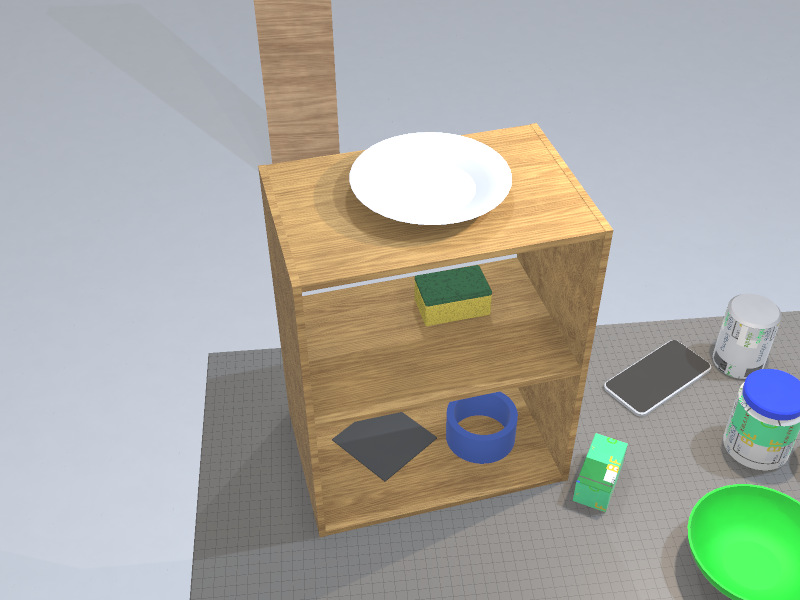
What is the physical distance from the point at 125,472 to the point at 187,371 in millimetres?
366

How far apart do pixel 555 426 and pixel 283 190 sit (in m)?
0.485

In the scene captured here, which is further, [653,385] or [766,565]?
[653,385]

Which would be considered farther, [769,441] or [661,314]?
[661,314]

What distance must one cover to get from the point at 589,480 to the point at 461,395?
241 mm

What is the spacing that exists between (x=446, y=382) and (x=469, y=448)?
0.188 meters

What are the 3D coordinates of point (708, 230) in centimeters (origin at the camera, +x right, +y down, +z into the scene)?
(101.7, -22.9, 311.9)

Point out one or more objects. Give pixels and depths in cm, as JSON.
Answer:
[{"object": "phone", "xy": [657, 377], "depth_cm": 138.7}, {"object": "box", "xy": [600, 472], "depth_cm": 121.8}]

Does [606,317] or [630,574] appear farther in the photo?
[606,317]

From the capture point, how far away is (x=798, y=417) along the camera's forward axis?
1.208 metres

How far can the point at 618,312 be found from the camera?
111.22 inches

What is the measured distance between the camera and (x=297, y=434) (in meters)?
1.258

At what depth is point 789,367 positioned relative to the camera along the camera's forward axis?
4.634 feet

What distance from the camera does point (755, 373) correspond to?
1244 millimetres

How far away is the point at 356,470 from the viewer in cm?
126.4

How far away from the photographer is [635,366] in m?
1.404

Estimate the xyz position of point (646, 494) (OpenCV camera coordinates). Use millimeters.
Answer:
(324, 255, 1242)

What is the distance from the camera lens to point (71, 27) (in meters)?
4.249
